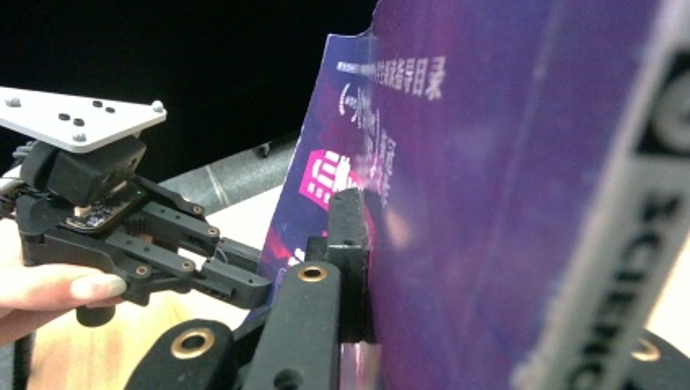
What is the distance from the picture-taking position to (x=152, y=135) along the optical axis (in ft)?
3.97

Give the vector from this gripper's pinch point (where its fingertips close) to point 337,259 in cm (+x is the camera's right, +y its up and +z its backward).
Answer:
(-1.0, -1.0, 1.9)

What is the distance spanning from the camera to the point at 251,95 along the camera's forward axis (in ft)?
4.35

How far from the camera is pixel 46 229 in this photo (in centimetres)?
17.3

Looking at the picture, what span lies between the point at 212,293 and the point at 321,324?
6.29 inches

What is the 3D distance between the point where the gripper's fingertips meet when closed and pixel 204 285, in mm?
131

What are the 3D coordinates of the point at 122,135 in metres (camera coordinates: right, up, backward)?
(-0.119, 0.032, -0.189)

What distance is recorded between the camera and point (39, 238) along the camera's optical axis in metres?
0.17

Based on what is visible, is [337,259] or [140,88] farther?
[140,88]

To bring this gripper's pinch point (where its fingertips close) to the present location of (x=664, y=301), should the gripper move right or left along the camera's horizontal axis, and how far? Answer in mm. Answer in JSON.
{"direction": "right", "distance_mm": 245}

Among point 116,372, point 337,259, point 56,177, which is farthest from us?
point 116,372

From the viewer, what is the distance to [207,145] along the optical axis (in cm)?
135.2

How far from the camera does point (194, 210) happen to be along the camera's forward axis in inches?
9.92

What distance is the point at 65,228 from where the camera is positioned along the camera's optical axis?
17.8 centimetres

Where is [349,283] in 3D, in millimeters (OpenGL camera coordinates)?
(1, -24, -95)

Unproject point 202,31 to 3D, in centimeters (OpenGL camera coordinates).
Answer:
(-44.3, 51.3, -110.2)

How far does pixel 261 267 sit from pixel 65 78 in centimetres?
111.8

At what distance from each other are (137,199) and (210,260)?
67 mm

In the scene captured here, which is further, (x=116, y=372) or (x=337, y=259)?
(x=116, y=372)

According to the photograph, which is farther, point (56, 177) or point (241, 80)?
point (241, 80)

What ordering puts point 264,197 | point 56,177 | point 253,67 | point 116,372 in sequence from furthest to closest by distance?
point 253,67
point 264,197
point 116,372
point 56,177

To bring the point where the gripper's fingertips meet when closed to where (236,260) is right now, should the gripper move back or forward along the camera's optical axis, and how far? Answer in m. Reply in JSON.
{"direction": "forward", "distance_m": 0.117}

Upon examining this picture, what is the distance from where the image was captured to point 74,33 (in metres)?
0.94

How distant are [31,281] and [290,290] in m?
0.17

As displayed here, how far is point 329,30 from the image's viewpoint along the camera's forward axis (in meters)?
1.33

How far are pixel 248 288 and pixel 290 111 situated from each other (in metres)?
1.33

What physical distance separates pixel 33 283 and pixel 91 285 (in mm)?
27
